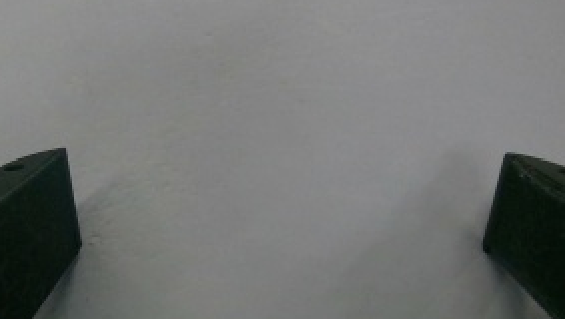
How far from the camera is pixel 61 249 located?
79 mm

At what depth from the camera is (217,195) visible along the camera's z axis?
0.335 feet

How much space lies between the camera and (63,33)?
12.0 centimetres

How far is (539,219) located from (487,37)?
0.073 metres

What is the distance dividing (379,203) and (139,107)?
0.065 m

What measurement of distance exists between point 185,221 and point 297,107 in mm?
42

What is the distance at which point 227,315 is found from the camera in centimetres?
9.0

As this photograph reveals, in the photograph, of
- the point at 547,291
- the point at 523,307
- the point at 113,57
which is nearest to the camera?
the point at 547,291

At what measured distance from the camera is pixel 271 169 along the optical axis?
0.349 feet

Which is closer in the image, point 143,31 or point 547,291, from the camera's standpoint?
point 547,291

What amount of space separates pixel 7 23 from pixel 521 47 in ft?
0.484

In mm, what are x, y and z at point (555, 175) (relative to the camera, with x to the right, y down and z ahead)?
(47, 3, 78)

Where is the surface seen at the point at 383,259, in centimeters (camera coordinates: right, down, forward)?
(2.3, 2.3, 9.9)

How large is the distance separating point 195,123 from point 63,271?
4.7 cm

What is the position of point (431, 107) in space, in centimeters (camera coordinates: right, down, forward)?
(3.9, -1.4, 11.9)

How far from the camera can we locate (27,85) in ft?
0.365

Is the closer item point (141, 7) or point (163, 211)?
point (163, 211)

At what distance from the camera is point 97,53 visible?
0.118 m

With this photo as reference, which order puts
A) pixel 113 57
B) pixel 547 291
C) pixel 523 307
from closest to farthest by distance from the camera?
pixel 547 291
pixel 523 307
pixel 113 57

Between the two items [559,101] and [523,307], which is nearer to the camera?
[523,307]

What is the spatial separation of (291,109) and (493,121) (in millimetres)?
54

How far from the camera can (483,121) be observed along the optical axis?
119mm

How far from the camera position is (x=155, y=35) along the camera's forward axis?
12.2 cm
